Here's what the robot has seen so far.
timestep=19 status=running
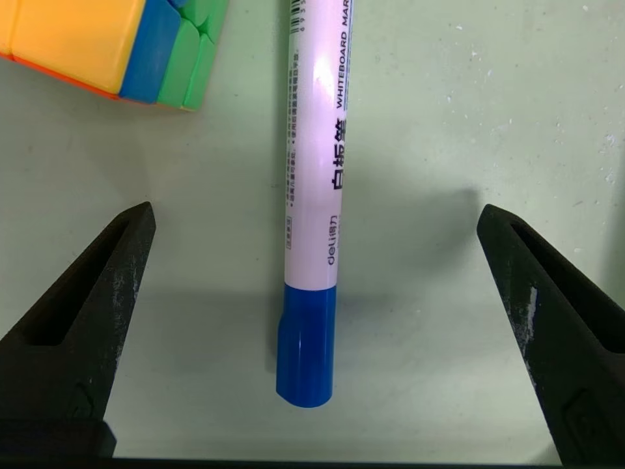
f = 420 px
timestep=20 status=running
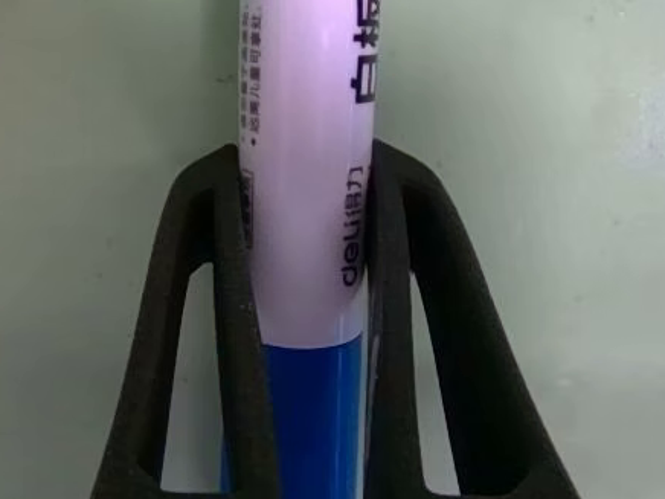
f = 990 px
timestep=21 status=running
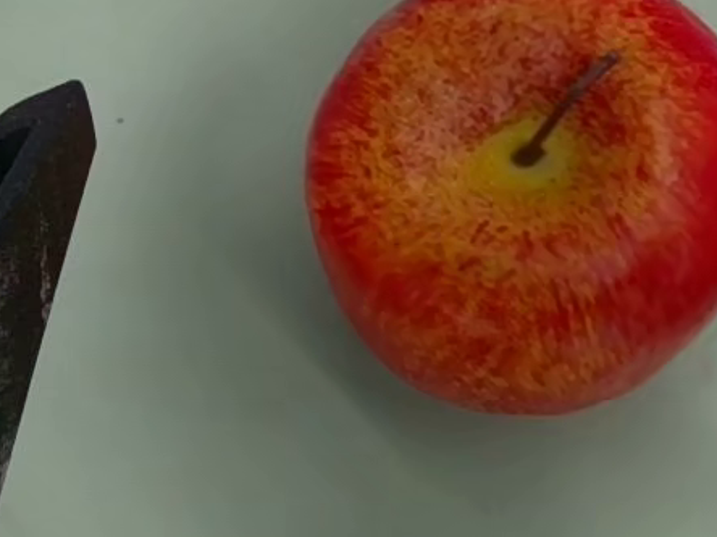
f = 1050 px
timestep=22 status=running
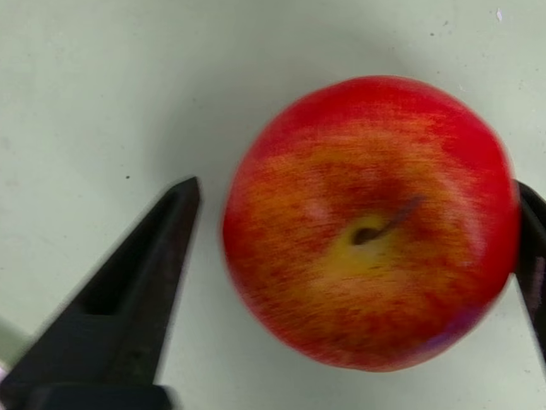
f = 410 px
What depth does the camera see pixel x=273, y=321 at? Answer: 100 mm
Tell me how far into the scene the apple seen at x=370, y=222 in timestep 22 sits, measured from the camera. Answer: 92 mm
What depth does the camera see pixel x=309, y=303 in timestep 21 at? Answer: 226 mm
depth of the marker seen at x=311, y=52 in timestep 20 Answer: 103 mm
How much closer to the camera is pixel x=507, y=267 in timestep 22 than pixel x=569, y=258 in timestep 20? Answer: 44 mm
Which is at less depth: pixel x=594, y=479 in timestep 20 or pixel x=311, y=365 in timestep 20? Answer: pixel x=311, y=365 in timestep 20
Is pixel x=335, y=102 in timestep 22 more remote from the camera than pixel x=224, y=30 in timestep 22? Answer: no
